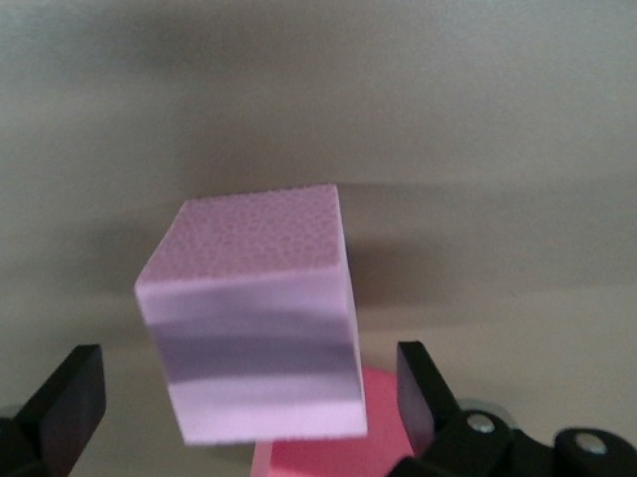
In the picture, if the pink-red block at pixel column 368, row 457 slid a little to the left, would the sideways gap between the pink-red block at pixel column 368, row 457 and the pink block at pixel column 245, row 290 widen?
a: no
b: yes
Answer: a: no
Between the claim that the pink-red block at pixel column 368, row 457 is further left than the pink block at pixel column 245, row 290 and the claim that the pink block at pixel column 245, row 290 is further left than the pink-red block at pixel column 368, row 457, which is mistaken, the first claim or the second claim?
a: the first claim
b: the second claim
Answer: a: the first claim
